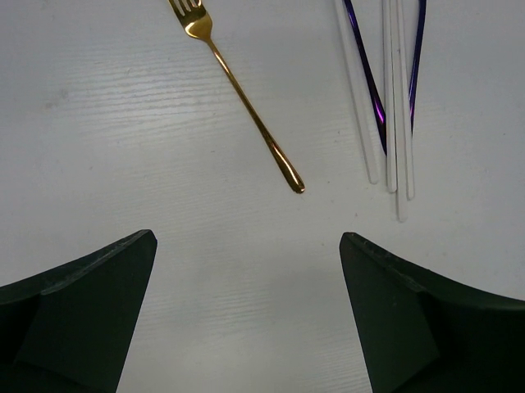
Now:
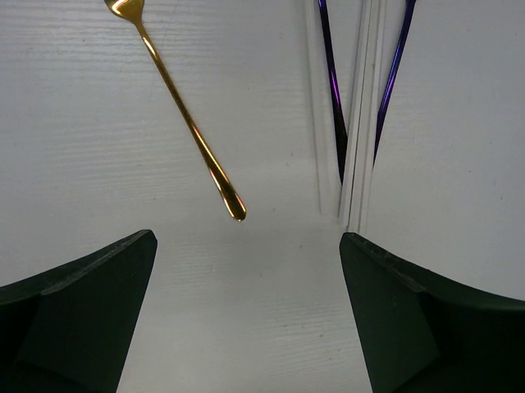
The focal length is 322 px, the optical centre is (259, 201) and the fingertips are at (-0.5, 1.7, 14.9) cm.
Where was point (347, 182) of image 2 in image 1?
[390, 152]
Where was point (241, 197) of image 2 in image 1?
[299, 173]
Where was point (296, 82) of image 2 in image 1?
[336, 73]
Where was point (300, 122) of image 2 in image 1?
[343, 105]
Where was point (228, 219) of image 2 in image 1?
[289, 194]
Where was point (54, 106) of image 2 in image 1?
[146, 109]
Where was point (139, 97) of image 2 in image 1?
[211, 96]
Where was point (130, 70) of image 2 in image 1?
[203, 76]
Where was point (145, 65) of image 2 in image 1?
[215, 71]
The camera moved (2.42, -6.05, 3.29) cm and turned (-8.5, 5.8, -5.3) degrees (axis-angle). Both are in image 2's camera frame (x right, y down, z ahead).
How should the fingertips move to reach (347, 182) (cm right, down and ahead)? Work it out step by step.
Match in image 1: (390, 152)
Lens distortion: small
Without the rotation = (390, 152) rotated by (8.5, -5.8, 5.3) degrees = (363, 115)
Parallax in y = 115 − 182 = -67 px
Pixels from centre = 115 − 201 = -86 px
Depth = (focal length × move down − pixels from centre × move ahead) ÷ parallax = (322 × (-6.05) − (-86) × 3.29) ÷ (-67) = (-1948.1 − (-282.94)) ÷ (-67) = -1665.16 ÷ (-67) = 24.9 cm
Right of the camera = (x − centre x) × depth ÷ focal length = (347 − 259) × 24.9 ÷ 322 = 6.8 cm
Down from the camera = (y − centre y) × depth ÷ focal length = (182 − 201) × 24.9 ÷ 322 = -1.5 cm
Offset = (right, down, depth) − fingertips = (6.8, -1.5, 24.9) − (-0.5, 1.7, 14.9) = (7.3, -3.2, 10.0) cm
Would closing now pinch that exact spot? no
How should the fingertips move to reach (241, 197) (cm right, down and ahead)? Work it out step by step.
Match in image 1: (299, 173)
Lens distortion: small
Without the rotation = (299, 173) rotated by (8.5, -5.8, 5.3) degrees = (271, 127)
Parallax in y = 127 − 197 = -70 px
Pixels from centre = 127 − 201 = -74 px
Depth = (focal length × move down − pixels from centre × move ahead) ÷ parallax = (322 × (-6.05) − (-74) × 3.29) ÷ (-70) = (-1948.1 − (-243.46)) ÷ (-70) = -1704.64 ÷ (-70) = 24.4 cm
Right of the camera = (x − centre x) × depth ÷ focal length = (241 − 259) × 24.4 ÷ 322 = -1.4 cm
Down from the camera = (y − centre y) × depth ÷ focal length = (197 − 201) × 24.4 ÷ 322 = -0.3 cm
Offset = (right, down, depth) − fingertips = (-1.4, -0.3, 24.4) − (-0.5, 1.7, 14.9) = (-0.9, -2.0, 9.5) cm
Would closing now pinch that exact spot? no
